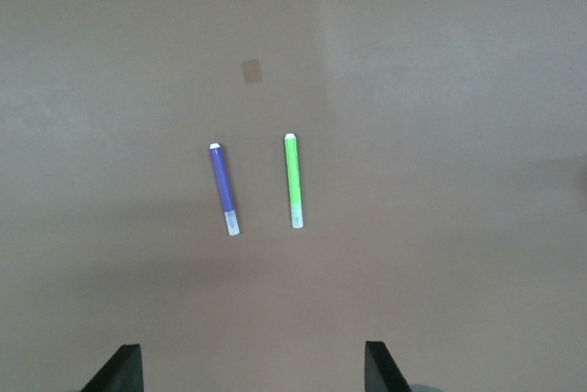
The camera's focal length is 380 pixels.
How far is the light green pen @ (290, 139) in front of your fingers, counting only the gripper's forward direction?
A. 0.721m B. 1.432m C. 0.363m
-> C.
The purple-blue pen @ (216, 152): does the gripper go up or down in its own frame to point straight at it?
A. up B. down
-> A.
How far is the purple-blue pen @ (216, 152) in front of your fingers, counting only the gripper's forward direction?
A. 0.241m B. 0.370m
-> B.
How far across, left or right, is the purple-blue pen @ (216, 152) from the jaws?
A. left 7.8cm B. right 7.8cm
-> A.
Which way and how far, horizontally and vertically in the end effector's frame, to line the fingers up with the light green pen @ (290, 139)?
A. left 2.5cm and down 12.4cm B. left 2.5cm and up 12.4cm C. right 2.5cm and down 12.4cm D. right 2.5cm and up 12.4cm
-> D.
